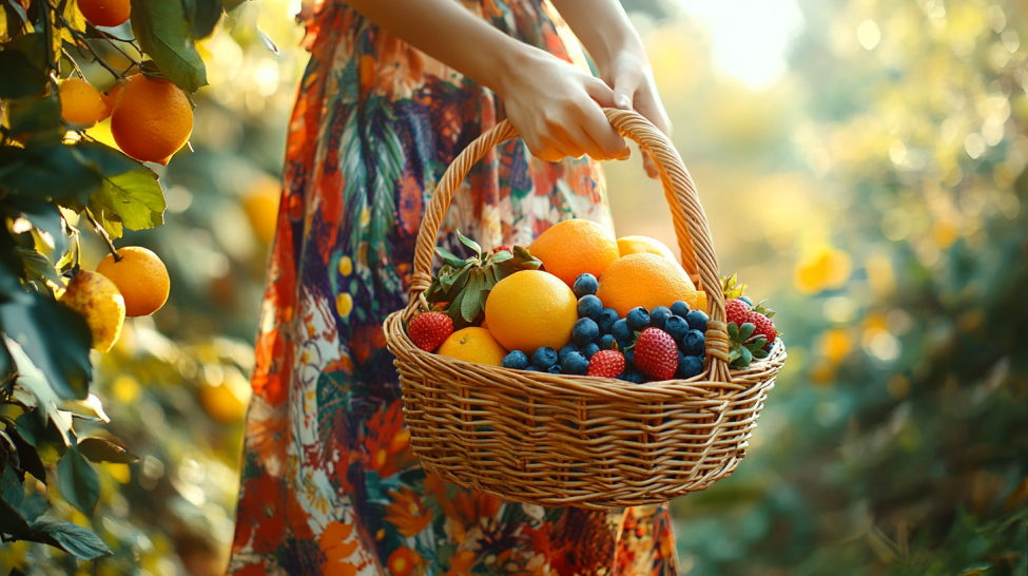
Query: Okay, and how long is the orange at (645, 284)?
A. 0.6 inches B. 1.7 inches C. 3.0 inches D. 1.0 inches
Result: C. 3.0 inches
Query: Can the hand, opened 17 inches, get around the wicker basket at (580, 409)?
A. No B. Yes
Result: B. Yes
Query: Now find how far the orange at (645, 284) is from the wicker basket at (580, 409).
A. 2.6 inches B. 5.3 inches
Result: B. 5.3 inches
